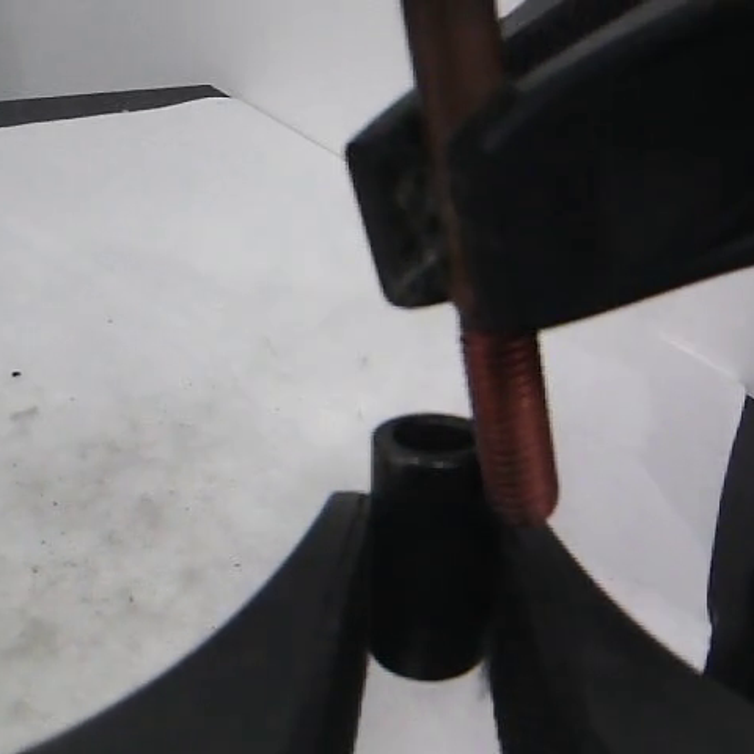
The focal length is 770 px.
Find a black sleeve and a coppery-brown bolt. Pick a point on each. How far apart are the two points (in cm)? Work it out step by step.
Black sleeve: pixel (429, 542), depth ≈ 10.6 cm
Coppery-brown bolt: pixel (511, 426), depth ≈ 9.5 cm
Difference in the image plane ≈ 2.0 cm
Depth difference = 10.6 - 9.5 = 1.1 cm
Distance = sqrt(difference in the image plane^2 + depth difference^2) = sqrt(2.0^2 + 1.1^2) = 2.3 cm
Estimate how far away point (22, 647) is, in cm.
27.8
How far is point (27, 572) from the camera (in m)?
0.303
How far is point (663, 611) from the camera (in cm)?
41.7
